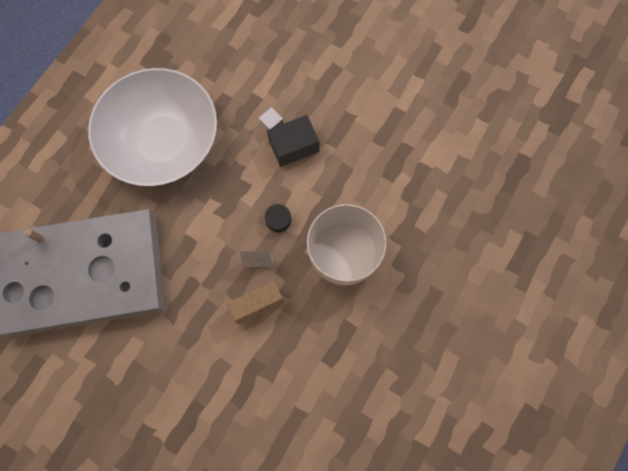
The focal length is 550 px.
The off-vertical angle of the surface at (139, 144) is 89 deg.
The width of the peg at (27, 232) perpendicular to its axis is 1 cm.
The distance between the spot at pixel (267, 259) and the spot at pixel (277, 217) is 6 cm.
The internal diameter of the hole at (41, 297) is 3 cm.
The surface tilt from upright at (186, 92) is 38 deg.
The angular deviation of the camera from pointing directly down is 15 deg.
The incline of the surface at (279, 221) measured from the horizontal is 0 deg.
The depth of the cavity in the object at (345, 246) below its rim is 6 cm.
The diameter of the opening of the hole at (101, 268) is 4 cm.
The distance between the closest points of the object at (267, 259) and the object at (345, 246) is 5 cm.
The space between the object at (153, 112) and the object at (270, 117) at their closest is 6 cm.
